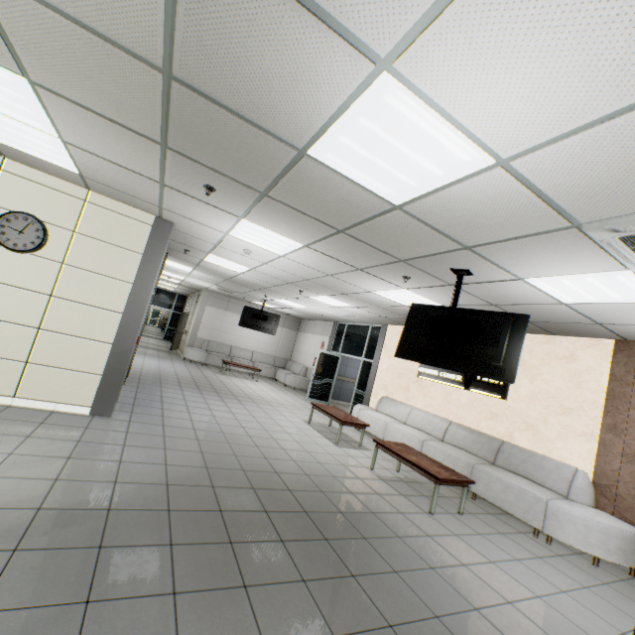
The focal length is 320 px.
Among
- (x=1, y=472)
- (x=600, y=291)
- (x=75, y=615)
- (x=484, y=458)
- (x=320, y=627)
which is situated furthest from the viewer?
(x=484, y=458)

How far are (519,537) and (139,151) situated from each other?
690cm

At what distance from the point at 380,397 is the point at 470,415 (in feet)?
10.1

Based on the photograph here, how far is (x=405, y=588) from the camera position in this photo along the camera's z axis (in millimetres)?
2816

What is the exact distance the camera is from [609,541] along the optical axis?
13.9ft

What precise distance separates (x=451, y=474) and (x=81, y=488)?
4782mm

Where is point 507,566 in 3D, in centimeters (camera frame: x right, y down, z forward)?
(221, 289, 369)

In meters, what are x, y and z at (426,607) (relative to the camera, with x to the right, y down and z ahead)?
(0.91, 2.42, 2.65)

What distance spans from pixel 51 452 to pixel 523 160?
5113 mm

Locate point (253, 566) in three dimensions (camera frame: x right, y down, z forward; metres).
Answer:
(-0.52, 2.03, 2.60)

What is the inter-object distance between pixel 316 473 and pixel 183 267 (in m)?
7.57

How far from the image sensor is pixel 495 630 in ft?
8.54

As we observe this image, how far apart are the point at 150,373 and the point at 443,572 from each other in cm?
857

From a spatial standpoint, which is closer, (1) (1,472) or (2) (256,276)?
(1) (1,472)

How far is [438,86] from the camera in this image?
164cm

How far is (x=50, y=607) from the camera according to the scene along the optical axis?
72.1 inches

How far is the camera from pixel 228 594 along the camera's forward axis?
2.25m

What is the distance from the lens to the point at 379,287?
5.95 metres

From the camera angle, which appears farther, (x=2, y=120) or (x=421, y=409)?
(x=421, y=409)

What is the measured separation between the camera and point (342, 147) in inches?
90.9

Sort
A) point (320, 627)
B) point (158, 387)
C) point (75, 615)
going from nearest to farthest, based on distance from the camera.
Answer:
1. point (75, 615)
2. point (320, 627)
3. point (158, 387)

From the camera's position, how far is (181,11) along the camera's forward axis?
1607 millimetres

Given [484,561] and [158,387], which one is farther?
[158,387]
